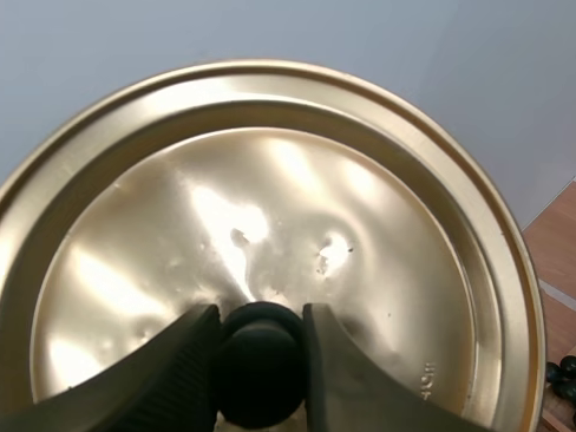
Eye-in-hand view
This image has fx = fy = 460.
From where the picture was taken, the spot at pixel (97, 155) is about 0.15 meters away.
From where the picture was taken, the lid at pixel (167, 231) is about 0.15 meters away.
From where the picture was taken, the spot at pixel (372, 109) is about 0.15 meters away.
